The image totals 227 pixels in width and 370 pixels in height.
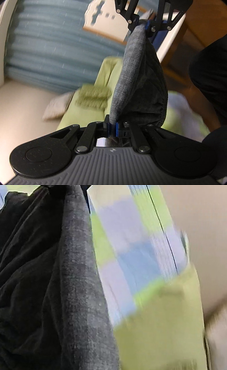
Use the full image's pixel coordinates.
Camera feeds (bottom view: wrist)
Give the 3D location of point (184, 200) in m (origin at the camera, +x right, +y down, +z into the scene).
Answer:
(0.337, -0.372, 1.137)

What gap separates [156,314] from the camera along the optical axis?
1022 mm

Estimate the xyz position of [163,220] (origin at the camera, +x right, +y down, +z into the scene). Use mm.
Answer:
(191, -219, 942)

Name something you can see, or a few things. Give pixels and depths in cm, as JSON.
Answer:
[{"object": "grey garment", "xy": [76, 304], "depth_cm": 11.9}]

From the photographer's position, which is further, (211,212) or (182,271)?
(211,212)

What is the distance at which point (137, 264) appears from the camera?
931mm

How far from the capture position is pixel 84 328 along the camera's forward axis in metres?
0.117

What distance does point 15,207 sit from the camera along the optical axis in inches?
8.75

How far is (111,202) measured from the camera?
861 millimetres

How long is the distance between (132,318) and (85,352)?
925 millimetres

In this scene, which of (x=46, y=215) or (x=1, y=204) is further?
(x=1, y=204)

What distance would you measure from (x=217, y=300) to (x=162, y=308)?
55.2 centimetres

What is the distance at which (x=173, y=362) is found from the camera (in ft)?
3.688

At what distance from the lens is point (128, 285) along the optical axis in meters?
0.926

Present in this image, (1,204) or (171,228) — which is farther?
(171,228)

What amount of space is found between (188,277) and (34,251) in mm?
911

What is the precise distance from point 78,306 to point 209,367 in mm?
1337

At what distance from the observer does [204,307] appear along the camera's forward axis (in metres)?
1.398
